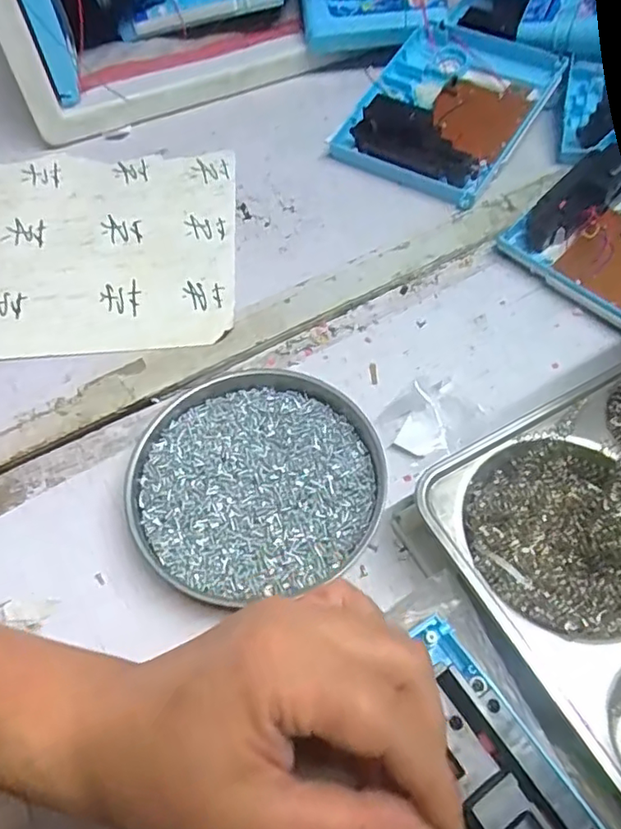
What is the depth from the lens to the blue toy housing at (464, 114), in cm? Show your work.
Opposite edges: (329, 153), (566, 61)
Actual size parallel to the image plane ≈ 21.2 cm
Size in the image = √((566 − 329)² + (153 − 61)²) = 254 px
Focal length ≈ 580 px
Distance = focal length × actual size ÷ size in the image = 580 × 21.2 ÷ 254 = 48.4 cm
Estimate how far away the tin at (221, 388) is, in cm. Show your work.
Opposite edges: (124, 488), (387, 488)
Actual size parallel to the image plane ≈ 14.9 cm
Size in the image = 387 − 124 = 263 px
Distance = focal length × actual size ÷ size in the image = 580 × 14.9 ÷ 263 = 32.9 cm
